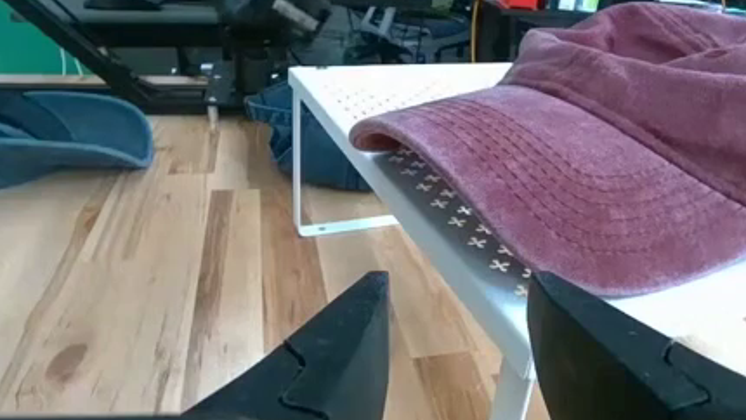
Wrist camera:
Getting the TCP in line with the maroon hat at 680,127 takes 88 mm to the right and 8 mm up.
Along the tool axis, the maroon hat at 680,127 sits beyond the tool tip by 106 mm.
